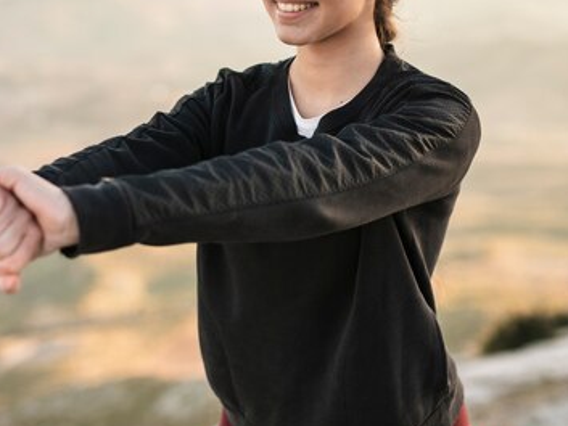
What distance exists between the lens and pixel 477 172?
7751 centimetres

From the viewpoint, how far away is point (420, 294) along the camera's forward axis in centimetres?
205

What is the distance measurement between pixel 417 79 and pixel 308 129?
0.26 meters

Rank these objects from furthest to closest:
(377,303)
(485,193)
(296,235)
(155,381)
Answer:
(485,193), (155,381), (377,303), (296,235)

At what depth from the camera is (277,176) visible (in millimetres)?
1606

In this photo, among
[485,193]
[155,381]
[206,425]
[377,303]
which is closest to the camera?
[377,303]

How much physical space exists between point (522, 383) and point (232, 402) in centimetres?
419

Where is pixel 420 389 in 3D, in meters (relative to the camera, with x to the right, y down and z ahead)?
(0.29, 0.38, 2.12)

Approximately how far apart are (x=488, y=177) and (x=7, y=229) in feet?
244

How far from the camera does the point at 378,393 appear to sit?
2.05 meters

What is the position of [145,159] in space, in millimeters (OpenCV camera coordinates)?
(-301, -116, 2139)

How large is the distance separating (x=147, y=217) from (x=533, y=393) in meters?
4.83

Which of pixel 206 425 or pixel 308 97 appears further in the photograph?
pixel 206 425

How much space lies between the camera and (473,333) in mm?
15862

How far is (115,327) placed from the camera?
27.5 metres

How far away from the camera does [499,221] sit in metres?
51.9

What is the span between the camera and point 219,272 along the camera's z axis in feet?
7.08

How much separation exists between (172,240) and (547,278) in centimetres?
2683

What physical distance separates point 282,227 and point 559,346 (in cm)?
616

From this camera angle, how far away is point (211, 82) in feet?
7.78

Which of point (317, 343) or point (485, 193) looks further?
point (485, 193)

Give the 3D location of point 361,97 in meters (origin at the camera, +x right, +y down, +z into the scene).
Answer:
(0.17, -0.25, 2.10)
